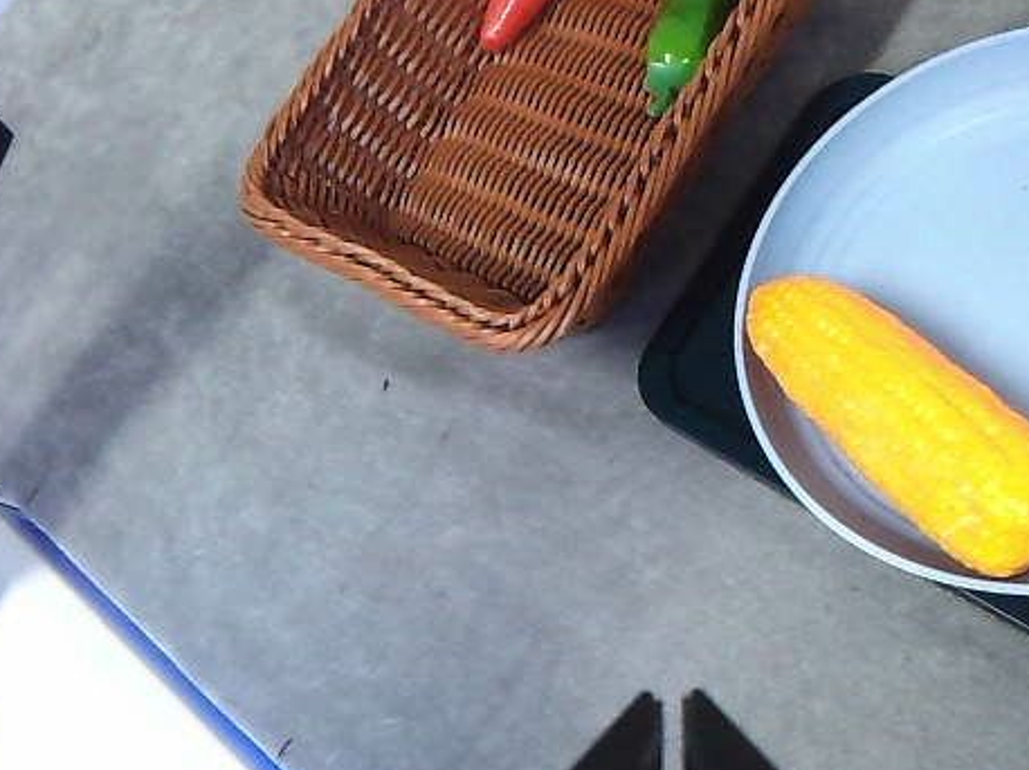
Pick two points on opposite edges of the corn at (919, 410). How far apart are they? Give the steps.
Actual size ≈ 4.5 cm
Edges: (865, 475), (958, 366)
Apparent size = √((958 - 865)² + (475 - 366)²) = 143 px
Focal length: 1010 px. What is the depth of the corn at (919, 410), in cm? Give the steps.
Depth = focal length · actual size / apparent size = 1010 · 4.5 / 143 = 31.8 cm
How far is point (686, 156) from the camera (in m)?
0.36
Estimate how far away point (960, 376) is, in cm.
31.7
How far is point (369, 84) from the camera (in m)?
0.47
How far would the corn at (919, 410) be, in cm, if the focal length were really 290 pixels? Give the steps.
Depth = focal length · actual size / apparent size = 290 · 4.5 / 143 = 9.1 cm
